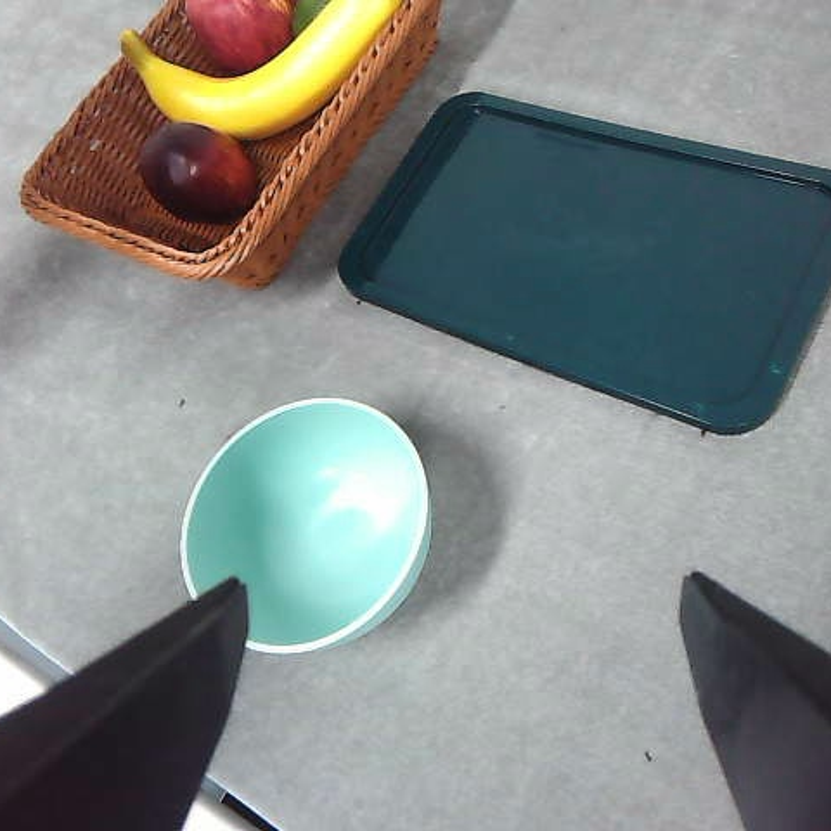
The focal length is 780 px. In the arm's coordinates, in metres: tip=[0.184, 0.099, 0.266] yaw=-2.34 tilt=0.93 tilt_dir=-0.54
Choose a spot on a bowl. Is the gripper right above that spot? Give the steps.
Bowl: pixel (307, 525)
Spot straight below the gripper: (629, 766)
Gap right in the image ≈ -0.151 m
Gap up in the image ≈ 0.116 m
Image right, in the arm's axes = (cos(yaw), sin(yaw)) = (cos(-2.34), sin(-2.34)) = (-0.696, -0.718)
Image up, in the arm's axes = (-sin(yaw), cos(yaw)) = (0.718, -0.696)
Move = gap right × image right + gap up × image up = -0.151 × (-0.696, -0.718) + 0.116 × (0.718, -0.696) = (0.188, 0.028) m
New position = tip + move = (0.184, 0.099) + (0.188, 0.028) = (0.372, 0.127) m
Length of the move = √(0.188² + 0.028²) = 0.190 m
Lined up (within 0.02 m)? 0.190 ≥ 0.02, so no
